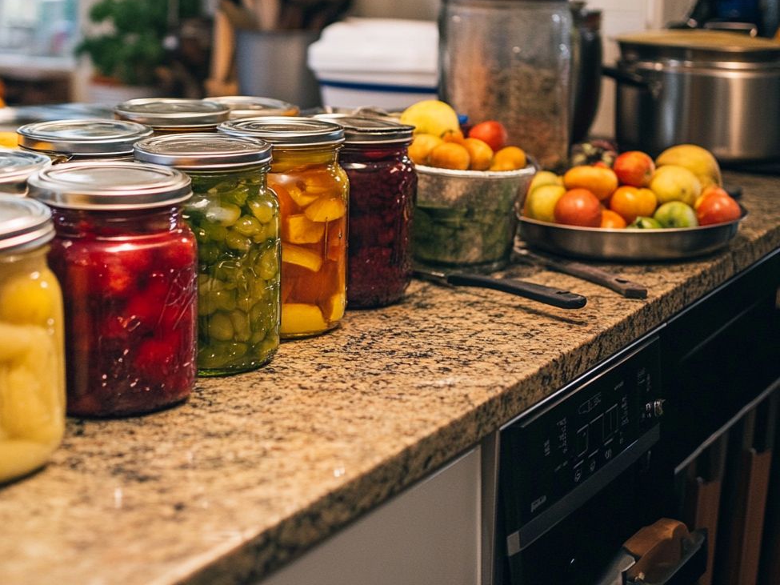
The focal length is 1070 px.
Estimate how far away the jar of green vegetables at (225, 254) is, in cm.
89.7
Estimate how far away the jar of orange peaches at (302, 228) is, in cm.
99.9
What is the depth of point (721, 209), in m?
1.397
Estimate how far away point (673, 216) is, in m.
1.369
